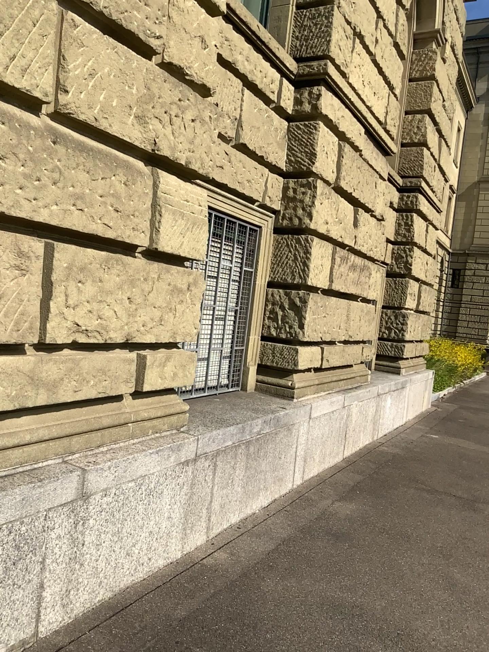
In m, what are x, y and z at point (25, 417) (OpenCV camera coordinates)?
(-0.94, 0.43, 2.35)

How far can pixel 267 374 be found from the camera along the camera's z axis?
498 cm

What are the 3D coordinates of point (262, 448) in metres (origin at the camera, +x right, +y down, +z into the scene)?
(0.14, 1.00, 4.19)

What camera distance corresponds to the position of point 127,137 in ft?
8.93

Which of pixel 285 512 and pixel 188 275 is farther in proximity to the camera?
pixel 285 512

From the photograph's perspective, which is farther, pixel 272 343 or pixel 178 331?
pixel 272 343

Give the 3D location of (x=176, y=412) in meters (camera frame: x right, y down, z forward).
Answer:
(-0.42, 0.58, 3.37)

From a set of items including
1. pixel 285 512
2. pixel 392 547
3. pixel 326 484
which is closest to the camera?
pixel 392 547

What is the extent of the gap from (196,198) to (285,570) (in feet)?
7.42

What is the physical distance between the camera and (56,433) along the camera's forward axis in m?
2.51

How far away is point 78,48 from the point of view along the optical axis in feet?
7.95

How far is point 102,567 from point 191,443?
0.84 metres

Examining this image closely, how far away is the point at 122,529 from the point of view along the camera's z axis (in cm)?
276

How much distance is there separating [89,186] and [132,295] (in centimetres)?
61

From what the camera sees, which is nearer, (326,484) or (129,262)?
(129,262)

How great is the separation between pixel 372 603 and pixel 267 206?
3.28 m

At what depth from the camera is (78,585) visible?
252 cm

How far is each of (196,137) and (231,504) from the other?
8.10 feet

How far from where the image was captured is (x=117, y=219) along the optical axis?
268 cm

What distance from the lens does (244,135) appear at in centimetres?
429

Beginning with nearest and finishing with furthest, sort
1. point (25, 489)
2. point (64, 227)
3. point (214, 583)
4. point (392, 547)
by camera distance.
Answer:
point (25, 489) → point (64, 227) → point (214, 583) → point (392, 547)

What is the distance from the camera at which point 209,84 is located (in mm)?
3346

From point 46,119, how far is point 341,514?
345 cm
